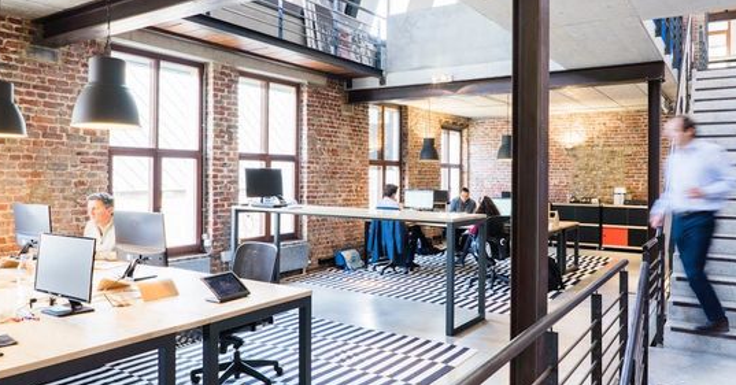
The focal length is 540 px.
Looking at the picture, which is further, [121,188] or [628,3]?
[121,188]

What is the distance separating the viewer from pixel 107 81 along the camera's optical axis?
3.16 meters

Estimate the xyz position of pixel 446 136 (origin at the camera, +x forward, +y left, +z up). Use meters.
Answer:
(12.01, -1.73, 1.25)

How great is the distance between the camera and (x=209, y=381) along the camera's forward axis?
106 inches

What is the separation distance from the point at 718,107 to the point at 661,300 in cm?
389

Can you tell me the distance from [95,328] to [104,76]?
1507 mm

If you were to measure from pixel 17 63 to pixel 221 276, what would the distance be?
323 cm

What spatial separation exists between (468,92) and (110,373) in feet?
18.7

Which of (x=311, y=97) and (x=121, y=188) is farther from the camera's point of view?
(x=311, y=97)

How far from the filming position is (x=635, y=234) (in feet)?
32.4

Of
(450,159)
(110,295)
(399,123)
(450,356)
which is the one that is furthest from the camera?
(450,159)

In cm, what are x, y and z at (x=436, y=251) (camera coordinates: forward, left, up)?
(967, -122, -105)

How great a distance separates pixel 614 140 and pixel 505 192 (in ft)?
7.72

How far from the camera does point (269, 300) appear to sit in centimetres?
303

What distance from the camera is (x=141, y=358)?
14.0ft

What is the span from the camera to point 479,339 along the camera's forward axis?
189 inches

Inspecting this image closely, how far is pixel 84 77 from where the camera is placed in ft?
17.5

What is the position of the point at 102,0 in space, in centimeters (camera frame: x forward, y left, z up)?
(433, 215, 155)

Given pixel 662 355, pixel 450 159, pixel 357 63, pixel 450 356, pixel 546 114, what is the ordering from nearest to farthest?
pixel 546 114 → pixel 662 355 → pixel 450 356 → pixel 357 63 → pixel 450 159

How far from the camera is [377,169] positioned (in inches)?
389

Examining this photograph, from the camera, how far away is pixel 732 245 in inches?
175

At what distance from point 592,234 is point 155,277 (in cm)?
881

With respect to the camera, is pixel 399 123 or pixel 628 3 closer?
pixel 628 3
